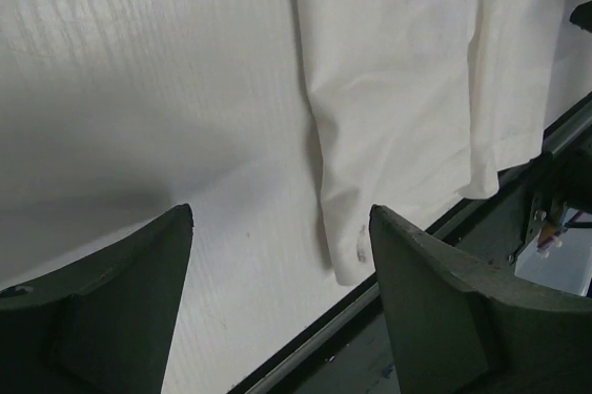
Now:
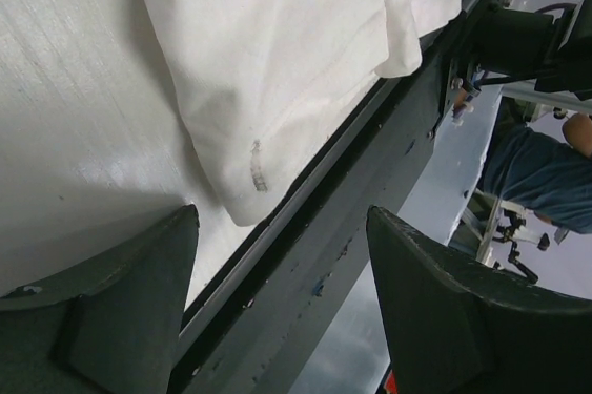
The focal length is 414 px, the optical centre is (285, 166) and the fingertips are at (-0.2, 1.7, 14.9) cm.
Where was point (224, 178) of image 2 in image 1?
[338, 246]
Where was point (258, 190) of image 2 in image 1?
[359, 260]
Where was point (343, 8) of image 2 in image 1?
[436, 144]
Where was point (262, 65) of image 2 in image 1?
[377, 176]
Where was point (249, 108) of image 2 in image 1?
[364, 203]
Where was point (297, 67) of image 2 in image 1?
[398, 180]
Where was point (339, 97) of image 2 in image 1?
[426, 206]
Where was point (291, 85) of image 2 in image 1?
[393, 192]
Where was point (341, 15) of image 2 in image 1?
[434, 149]
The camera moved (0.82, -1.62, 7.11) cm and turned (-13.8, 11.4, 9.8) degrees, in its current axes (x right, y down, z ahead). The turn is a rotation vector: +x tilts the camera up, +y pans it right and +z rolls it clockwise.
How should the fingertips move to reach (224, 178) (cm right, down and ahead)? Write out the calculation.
In image 1: (338, 246)
Lens distortion: small
Corrected for the turn = (338, 246) rotated by (13.8, -11.4, -9.8) degrees = (259, 142)
Parallax in y = 142 - 178 = -36 px
Pixels from centre = 142 - 166 = -24 px
Depth = (focal length * move down - pixels from centre * move ahead) / parallax = (414 * (-1.62) - (-24) * 7.11) / (-36) = (-670.68 - (-170.64)) / (-36) = -500.04 / (-36) = 13.9 cm
Right of the camera = (x - centre x) * depth / focal length = (224 - 285) * 13.9 / 414 = -2.0 cm
Down from the camera = (y - centre y) * depth / focal length = (178 - 166) * 13.9 / 414 = 0.4 cm
Offset = (right, down, depth) - fingertips = (-2.0, 0.4, 13.9) - (-0.2, 1.7, 14.9) = (-1.8, -1.3, -1.0) cm
Would closing now pinch that exact spot? maybe
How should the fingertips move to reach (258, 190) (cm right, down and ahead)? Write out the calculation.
In image 1: (359, 260)
Lens distortion: small
Corrected for the turn = (359, 260) rotated by (13.8, -11.4, -9.8) degrees = (281, 152)
Parallax in y = 152 - 190 = -38 px
Pixels from centre = 152 - 166 = -14 px
Depth = (focal length * move down - pixels from centre * move ahead) / parallax = (414 * (-1.62) - (-14) * 7.11) / (-38) = (-670.68 - (-99.54)) / (-38) = -571.14 / (-38) = 15.0 cm
Right of the camera = (x - centre x) * depth / focal length = (258 - 285) * 15.0 / 414 = -1.0 cm
Down from the camera = (y - centre y) * depth / focal length = (190 - 166) * 15.0 / 414 = 0.9 cm
Offset = (right, down, depth) - fingertips = (-1.0, 0.9, 15.0) - (-0.2, 1.7, 14.9) = (-0.8, -0.8, 0.1) cm
Would closing now pinch that exact spot? maybe
